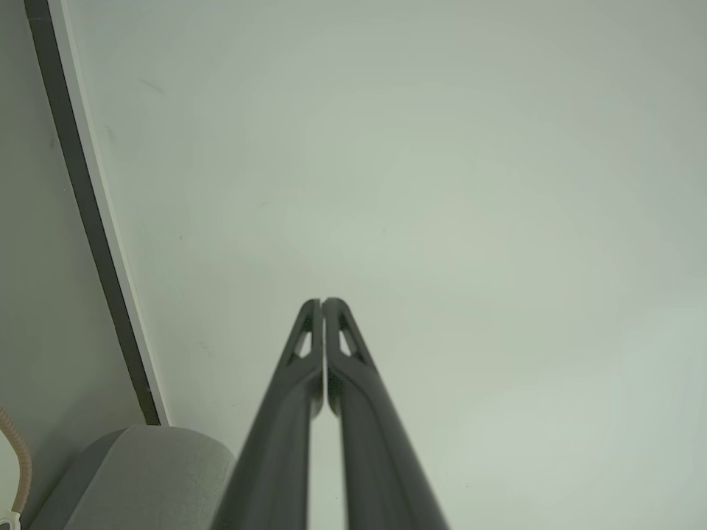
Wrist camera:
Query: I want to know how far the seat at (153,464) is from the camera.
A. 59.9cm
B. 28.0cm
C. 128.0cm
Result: A
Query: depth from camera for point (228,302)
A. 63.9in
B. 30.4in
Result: B
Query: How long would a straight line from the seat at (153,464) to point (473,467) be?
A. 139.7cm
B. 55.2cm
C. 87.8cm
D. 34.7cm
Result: C
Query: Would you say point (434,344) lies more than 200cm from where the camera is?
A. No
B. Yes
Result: A
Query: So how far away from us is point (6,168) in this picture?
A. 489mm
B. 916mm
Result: A
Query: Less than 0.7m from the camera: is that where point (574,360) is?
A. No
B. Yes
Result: A
